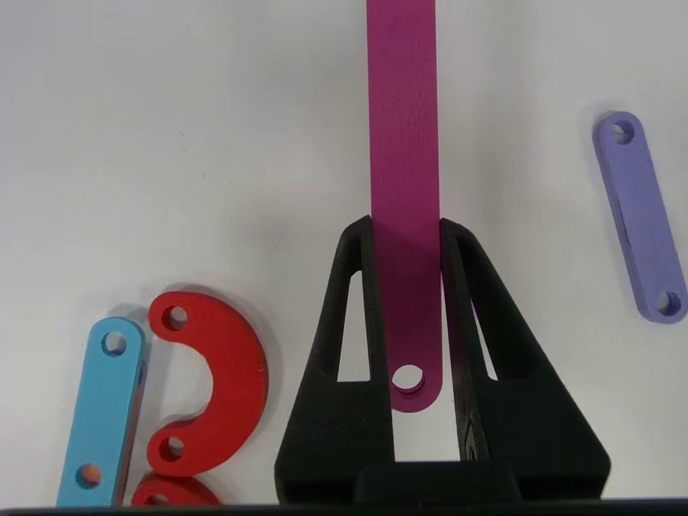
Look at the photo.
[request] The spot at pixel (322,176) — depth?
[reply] 19.6 centimeters
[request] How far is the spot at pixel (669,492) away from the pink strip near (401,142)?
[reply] 18.9 centimeters
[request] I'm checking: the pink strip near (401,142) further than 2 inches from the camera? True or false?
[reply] True
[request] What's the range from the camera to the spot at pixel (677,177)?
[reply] 18.5 centimeters
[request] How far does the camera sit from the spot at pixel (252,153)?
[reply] 19.8 centimeters
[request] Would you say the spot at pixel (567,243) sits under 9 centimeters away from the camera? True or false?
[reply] False
